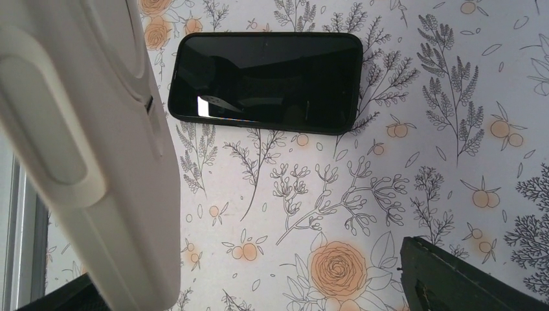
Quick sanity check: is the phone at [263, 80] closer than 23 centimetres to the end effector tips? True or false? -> True.
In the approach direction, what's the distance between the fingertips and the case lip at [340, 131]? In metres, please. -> Around 0.115 metres to go.
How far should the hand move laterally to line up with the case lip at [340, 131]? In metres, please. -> 0.040 metres to the right.
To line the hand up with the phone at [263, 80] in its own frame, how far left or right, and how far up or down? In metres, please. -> It's 0.015 metres to the left and 0.034 metres up.
